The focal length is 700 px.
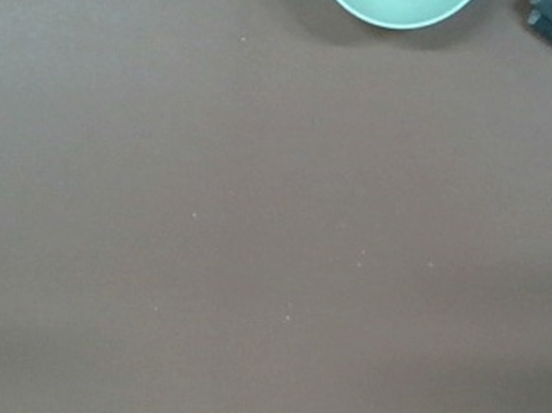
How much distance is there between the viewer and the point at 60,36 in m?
0.523

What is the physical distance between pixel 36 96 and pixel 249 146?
0.528ft

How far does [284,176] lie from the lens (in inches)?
20.59

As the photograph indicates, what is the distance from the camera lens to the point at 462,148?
511 mm

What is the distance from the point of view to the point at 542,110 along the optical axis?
19.82 inches

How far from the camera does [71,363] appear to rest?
0.553 metres

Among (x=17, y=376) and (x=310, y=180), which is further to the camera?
(x=17, y=376)

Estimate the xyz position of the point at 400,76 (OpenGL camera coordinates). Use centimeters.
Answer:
(9.0, 9.4, -50.8)

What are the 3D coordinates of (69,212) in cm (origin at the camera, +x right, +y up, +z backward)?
(-15.7, -0.6, -53.8)

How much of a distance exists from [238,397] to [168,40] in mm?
278

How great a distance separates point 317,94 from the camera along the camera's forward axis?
0.514 m

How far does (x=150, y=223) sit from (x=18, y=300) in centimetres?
12.3

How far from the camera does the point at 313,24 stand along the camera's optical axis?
50.9cm

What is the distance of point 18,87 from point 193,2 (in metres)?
0.144

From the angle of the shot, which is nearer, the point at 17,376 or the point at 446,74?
the point at 446,74

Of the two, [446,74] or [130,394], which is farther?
[130,394]

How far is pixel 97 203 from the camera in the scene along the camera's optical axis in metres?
0.536

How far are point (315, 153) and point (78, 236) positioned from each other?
192mm

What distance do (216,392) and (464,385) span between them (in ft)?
0.644

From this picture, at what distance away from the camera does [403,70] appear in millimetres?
508

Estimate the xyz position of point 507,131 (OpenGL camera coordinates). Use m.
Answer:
(0.170, 0.054, -0.507)
